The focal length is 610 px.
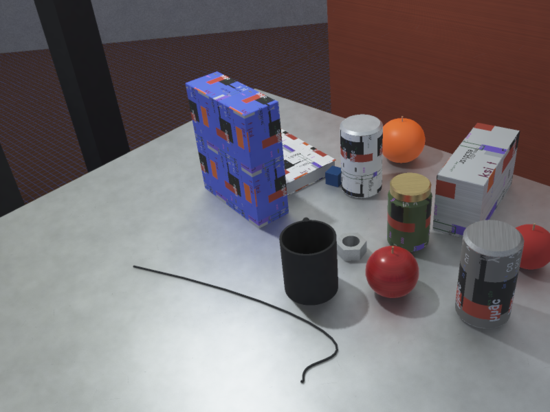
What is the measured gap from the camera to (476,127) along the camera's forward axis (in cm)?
94.1

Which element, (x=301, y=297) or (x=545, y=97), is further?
(x=545, y=97)

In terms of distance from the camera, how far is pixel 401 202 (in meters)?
0.819

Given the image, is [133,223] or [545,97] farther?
[545,97]

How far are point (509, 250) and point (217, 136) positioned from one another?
0.457 metres

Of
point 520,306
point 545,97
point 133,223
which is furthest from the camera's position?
point 545,97

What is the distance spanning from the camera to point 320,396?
679mm

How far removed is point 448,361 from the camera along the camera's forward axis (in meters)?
0.703

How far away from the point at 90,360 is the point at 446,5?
0.971 metres

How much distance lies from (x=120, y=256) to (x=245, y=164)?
0.237m

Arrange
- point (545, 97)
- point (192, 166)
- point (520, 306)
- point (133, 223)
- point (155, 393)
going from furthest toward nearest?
point (545, 97)
point (192, 166)
point (133, 223)
point (520, 306)
point (155, 393)

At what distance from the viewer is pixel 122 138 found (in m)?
2.067

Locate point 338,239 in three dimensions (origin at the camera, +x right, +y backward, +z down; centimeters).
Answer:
(9.1, -87.0, 4.9)

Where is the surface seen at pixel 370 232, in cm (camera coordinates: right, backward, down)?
(14.4, -91.0, 4.0)

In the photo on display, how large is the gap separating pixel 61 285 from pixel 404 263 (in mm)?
485

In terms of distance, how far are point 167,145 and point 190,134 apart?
5.6cm

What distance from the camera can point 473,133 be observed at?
0.926 m

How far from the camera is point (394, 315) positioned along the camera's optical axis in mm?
769

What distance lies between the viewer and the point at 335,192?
3.293 feet

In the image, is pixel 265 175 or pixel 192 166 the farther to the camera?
pixel 192 166

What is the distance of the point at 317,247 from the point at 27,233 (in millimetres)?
489

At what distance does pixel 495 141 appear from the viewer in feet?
2.957

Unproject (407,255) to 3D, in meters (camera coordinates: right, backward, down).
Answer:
(0.168, -0.771, 0.062)
